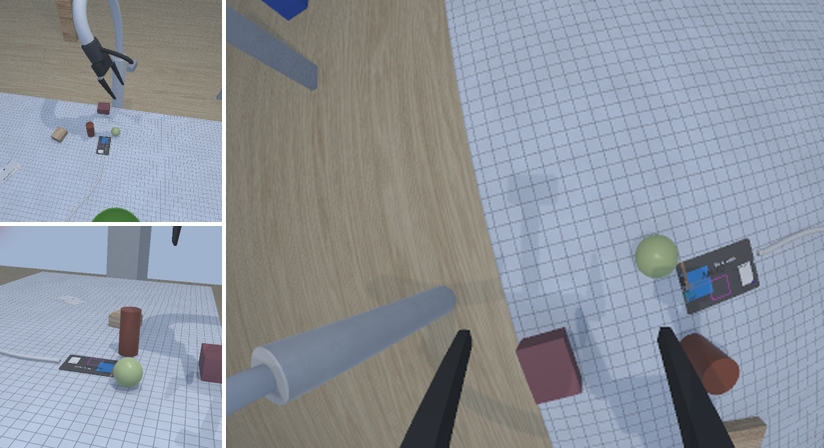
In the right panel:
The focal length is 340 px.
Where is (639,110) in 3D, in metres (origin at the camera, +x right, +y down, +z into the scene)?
(0.112, -0.113, 0.308)

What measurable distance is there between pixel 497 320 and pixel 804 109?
959mm

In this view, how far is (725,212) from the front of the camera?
0.955 feet

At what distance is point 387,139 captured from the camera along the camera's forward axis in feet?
3.642

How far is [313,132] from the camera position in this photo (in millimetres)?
1173

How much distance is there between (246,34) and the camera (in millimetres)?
755

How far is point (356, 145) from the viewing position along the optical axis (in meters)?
1.132

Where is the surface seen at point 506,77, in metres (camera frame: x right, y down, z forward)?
(-0.021, -0.153, 0.330)

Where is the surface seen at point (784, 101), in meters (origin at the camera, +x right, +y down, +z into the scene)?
(0.290, -0.139, 0.281)

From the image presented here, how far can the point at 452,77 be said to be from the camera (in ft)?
3.547

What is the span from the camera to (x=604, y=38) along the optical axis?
0.315 metres

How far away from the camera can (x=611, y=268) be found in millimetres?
308

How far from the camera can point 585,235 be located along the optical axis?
1.024 ft
